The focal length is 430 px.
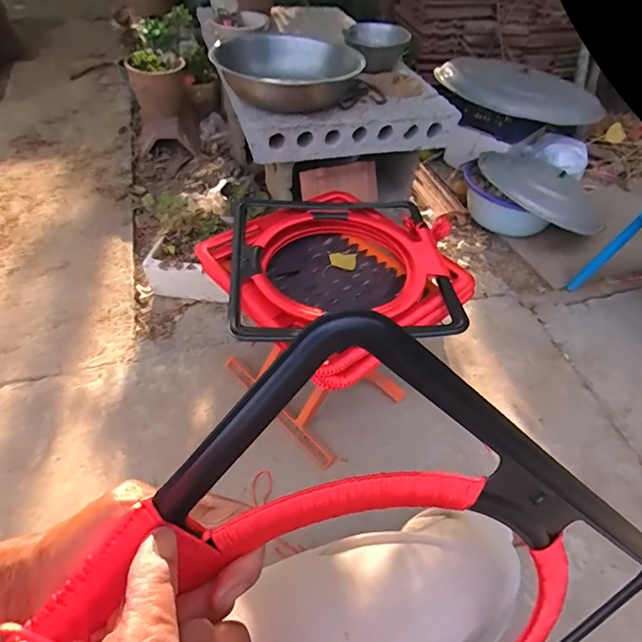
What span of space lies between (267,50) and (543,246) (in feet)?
3.34

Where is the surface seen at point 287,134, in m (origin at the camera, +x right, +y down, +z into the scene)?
(-0.069, -0.385, 0.880)

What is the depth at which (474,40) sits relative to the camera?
6.653 ft

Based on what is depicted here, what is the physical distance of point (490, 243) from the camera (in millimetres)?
1398

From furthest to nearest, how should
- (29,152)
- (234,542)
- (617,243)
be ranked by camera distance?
(29,152)
(617,243)
(234,542)

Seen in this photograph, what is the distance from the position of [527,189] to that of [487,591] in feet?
4.05

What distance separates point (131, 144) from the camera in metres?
1.52

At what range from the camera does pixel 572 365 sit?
102.6 centimetres

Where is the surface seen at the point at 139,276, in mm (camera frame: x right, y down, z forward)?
(-481, -118, 1130)

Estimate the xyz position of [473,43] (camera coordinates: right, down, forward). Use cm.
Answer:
(72.4, -132.2, 203.0)

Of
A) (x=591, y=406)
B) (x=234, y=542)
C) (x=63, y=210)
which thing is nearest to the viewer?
(x=234, y=542)

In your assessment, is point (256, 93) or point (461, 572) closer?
point (461, 572)

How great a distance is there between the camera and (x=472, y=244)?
4.526 ft

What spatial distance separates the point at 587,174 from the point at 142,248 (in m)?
1.67

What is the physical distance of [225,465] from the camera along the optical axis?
0.18m

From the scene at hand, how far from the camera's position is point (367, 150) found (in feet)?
3.14

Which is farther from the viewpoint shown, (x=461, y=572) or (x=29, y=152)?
(x=29, y=152)

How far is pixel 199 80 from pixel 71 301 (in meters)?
1.15

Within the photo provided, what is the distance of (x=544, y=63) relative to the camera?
219.3 cm

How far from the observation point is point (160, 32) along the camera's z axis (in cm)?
168.9

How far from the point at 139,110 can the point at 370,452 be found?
5.257ft

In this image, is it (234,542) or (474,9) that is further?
(474,9)

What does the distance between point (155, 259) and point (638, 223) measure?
48.20 inches
